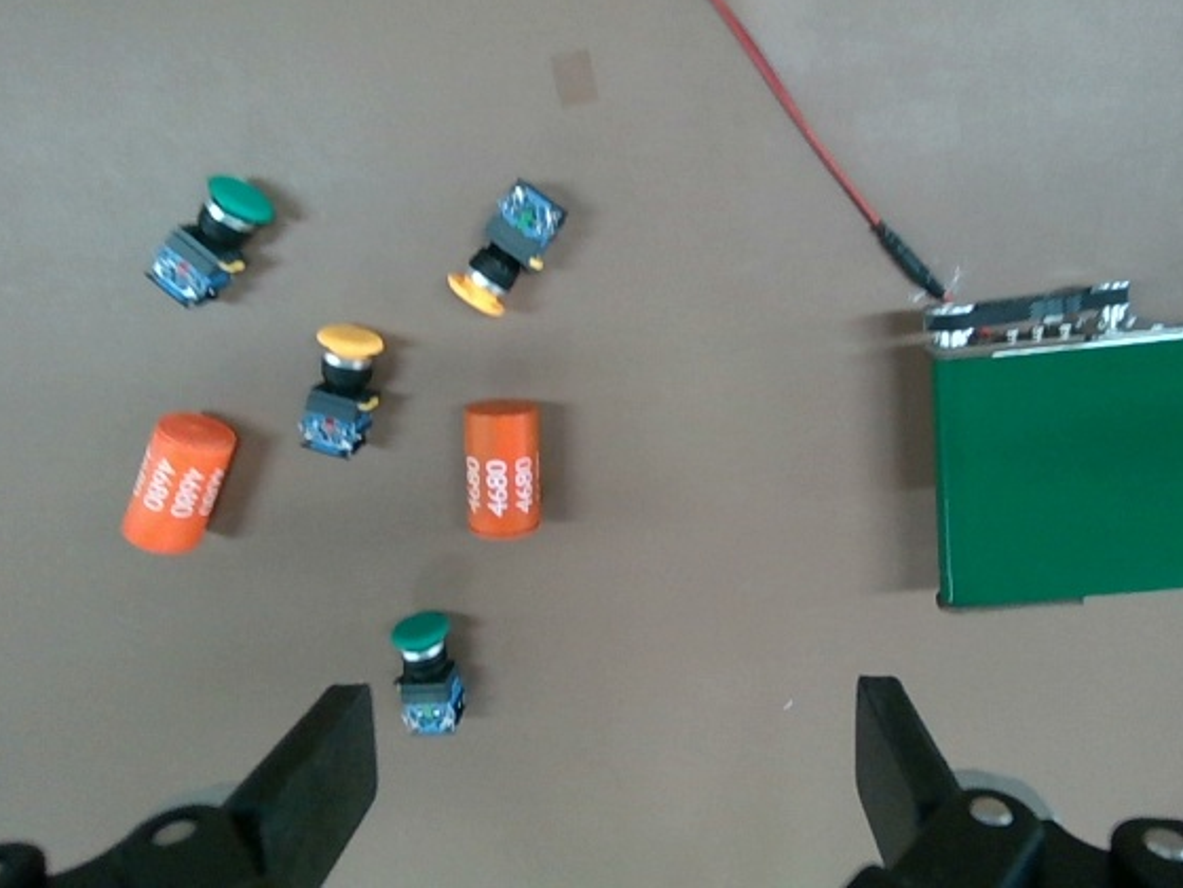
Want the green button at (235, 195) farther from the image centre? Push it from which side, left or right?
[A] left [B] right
B
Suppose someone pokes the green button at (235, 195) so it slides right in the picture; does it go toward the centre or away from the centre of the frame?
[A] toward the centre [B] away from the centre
A
